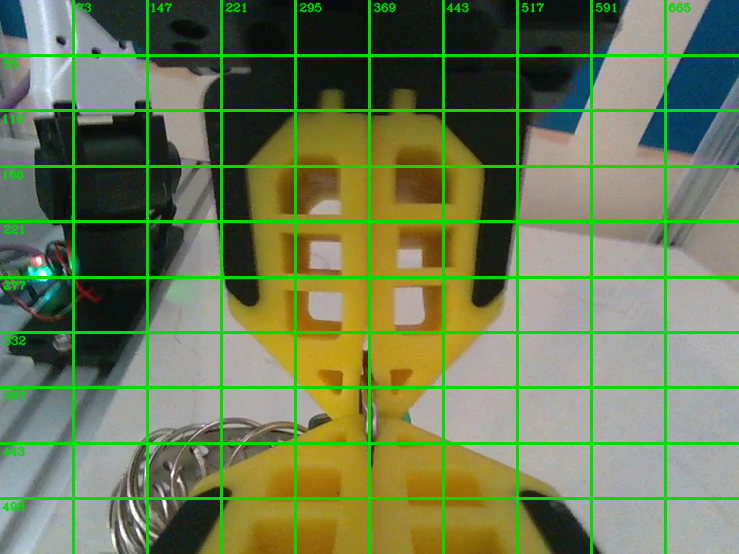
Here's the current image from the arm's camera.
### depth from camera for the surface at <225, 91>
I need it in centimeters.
7.0 cm.

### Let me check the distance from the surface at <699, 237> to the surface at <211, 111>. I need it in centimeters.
85.5 cm.

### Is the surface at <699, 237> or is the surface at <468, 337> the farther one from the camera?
The surface at <699, 237>.

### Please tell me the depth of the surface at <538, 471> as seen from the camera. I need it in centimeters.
30.5 cm.

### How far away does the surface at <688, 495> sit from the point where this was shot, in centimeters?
31.0 cm.

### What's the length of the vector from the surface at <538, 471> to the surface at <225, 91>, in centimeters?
31.6 cm.

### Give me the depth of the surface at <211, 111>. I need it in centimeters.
7.1 cm.

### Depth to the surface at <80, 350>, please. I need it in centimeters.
31.2 cm.

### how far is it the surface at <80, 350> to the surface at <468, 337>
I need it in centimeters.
31.6 cm.

